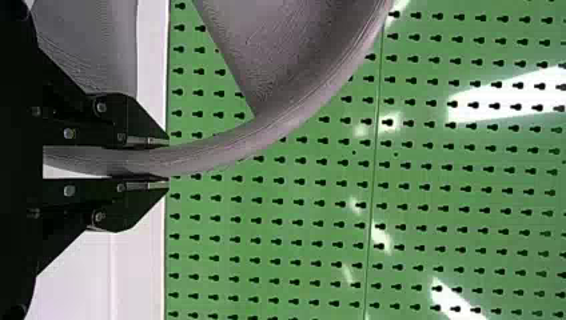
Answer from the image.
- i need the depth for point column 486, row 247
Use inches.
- about 27.1 inches
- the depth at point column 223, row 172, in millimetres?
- about 689 millimetres
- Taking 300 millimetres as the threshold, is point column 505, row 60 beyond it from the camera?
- yes
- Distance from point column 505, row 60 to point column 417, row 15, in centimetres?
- about 23.0 centimetres
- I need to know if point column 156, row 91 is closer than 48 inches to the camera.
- yes
